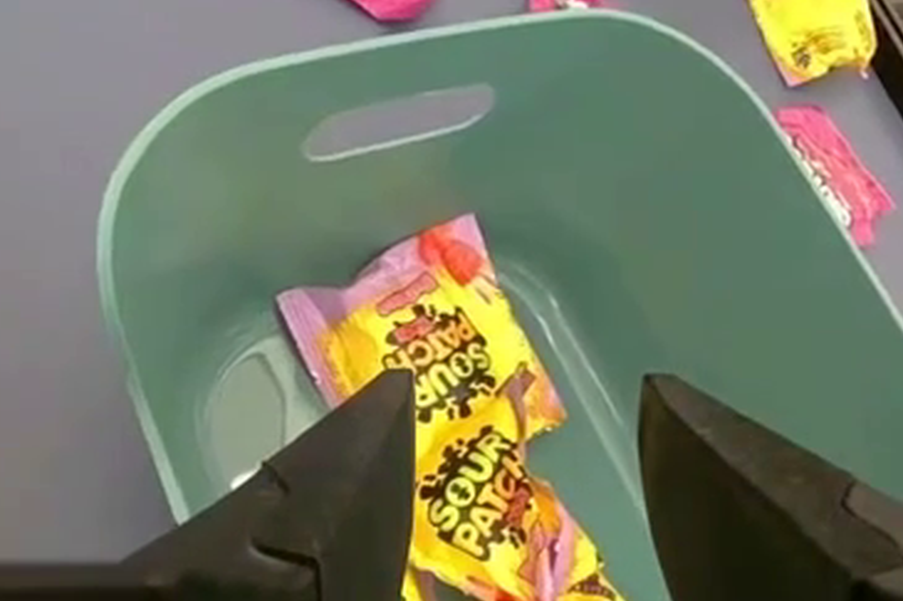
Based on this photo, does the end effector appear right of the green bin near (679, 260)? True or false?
False.
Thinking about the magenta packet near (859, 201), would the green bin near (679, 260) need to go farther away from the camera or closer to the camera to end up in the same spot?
Farther.
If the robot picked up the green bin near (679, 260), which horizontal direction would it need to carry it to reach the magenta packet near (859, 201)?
Right.
